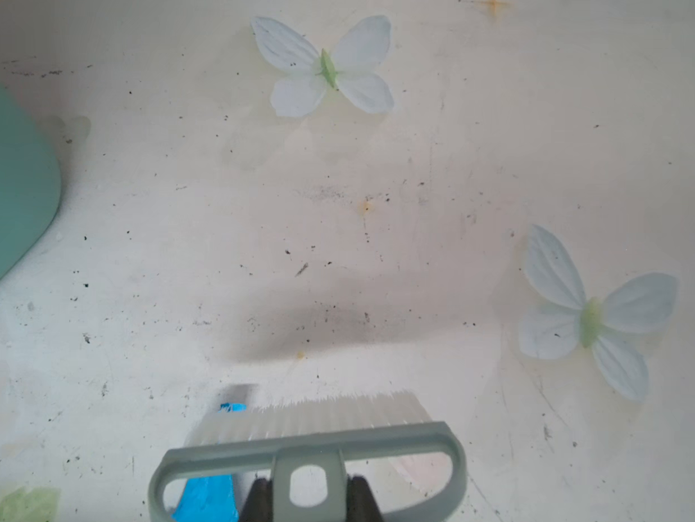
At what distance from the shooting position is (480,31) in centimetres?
31.5

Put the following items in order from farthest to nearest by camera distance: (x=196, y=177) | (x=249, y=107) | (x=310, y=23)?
(x=310, y=23) → (x=249, y=107) → (x=196, y=177)

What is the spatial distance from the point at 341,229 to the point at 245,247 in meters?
0.064

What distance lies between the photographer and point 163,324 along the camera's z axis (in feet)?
0.708

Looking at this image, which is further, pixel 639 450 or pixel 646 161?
pixel 646 161

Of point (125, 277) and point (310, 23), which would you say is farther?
point (310, 23)

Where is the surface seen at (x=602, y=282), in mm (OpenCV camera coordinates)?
(166, 15, 268)

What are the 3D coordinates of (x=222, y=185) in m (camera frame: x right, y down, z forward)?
(-0.085, -0.046, 0.247)

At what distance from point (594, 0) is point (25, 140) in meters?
0.420

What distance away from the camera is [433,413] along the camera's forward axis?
22.6 centimetres

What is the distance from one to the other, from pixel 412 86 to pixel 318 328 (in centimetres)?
18.1

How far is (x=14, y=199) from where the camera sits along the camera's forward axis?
0.606 ft

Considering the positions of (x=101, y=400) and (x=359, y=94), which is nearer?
(x=101, y=400)

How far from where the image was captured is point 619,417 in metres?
0.243

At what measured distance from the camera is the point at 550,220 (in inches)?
10.83

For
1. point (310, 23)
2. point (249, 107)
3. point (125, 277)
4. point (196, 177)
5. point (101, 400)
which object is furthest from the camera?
point (310, 23)

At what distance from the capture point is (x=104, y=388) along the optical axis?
20.1cm

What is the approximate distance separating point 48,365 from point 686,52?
1.653ft

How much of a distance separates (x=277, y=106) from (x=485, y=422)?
0.236 m

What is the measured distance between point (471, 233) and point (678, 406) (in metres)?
0.159

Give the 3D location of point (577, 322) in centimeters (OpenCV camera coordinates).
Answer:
(14.6, 3.8, 25.7)

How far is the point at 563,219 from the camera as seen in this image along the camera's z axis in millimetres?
277

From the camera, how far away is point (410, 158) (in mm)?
273
